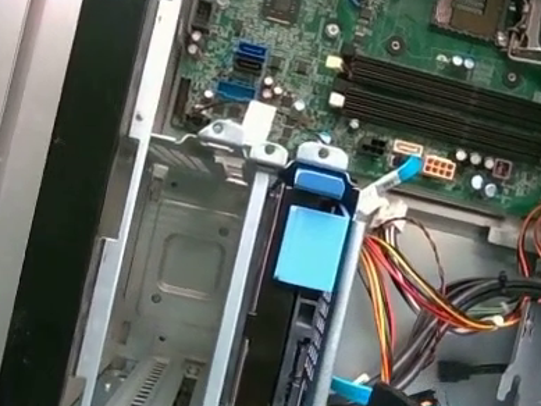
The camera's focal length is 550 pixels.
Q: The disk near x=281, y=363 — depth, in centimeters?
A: approx. 18.9 centimeters
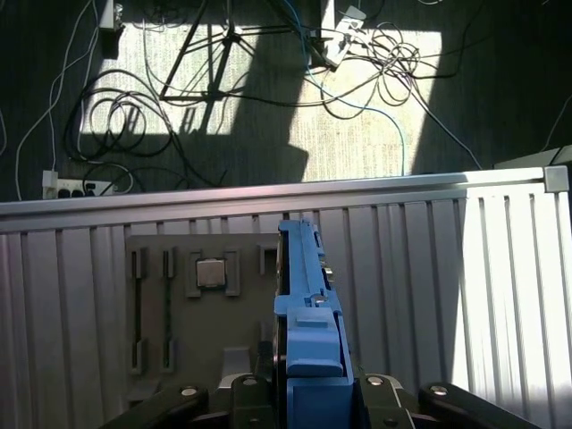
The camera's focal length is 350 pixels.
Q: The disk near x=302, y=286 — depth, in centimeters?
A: approx. 14.9 centimeters
